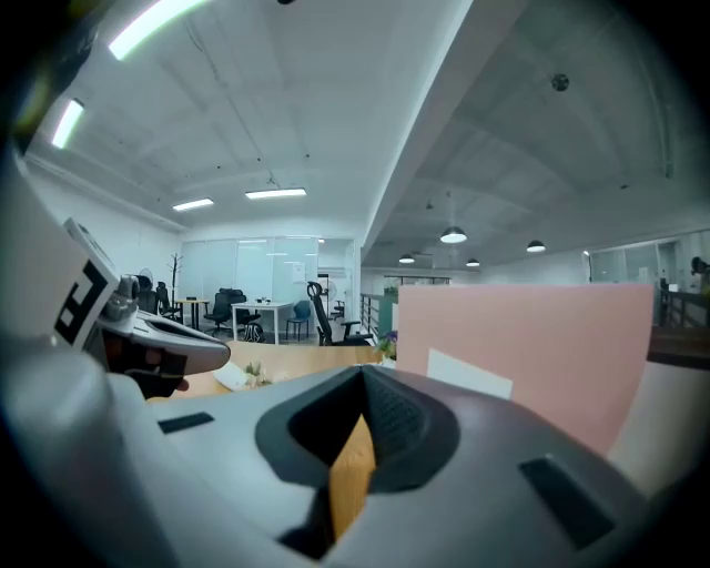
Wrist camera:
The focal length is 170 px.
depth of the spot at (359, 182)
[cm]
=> 361.0 centimeters.
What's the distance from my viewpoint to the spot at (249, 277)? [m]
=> 3.686 meters.
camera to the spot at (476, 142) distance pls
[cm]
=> 199.8 centimeters.
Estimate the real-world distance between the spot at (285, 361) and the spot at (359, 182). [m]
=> 4.012 meters.
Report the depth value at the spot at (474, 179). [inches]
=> 112.6 inches.
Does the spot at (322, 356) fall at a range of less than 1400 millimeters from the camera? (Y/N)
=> Y.
